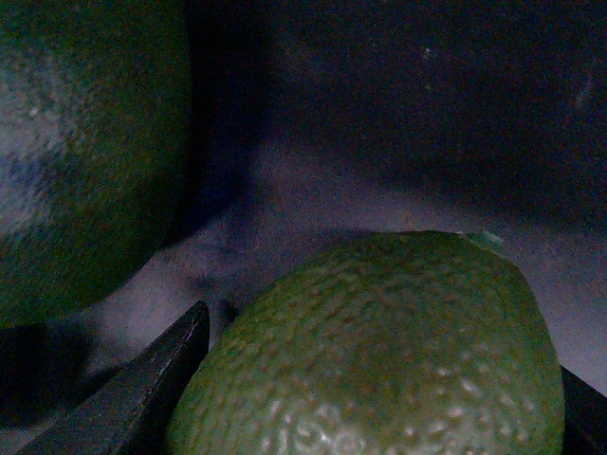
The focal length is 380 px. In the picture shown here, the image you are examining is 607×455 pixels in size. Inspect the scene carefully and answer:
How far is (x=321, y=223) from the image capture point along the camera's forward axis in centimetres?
11.1

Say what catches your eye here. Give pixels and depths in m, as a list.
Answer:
- avocado (398, 323): 0.056 m

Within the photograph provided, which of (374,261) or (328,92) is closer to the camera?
(374,261)

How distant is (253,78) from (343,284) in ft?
0.25

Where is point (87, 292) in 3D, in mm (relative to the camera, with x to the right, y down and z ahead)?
(-48, 14, 84)

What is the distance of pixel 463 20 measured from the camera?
10.3 centimetres

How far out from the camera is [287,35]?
109 millimetres

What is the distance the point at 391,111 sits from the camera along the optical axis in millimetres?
107

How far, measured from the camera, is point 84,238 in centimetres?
7.4

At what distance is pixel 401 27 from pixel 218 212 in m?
0.07

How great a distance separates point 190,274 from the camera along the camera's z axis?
0.12 m

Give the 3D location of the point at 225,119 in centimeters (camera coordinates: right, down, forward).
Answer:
(-2.3, -3.3, 11.1)

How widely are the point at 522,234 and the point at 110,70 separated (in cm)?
10.7

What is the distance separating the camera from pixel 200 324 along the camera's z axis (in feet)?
0.29

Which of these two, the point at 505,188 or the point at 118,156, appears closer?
the point at 118,156

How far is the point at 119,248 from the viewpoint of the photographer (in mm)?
82
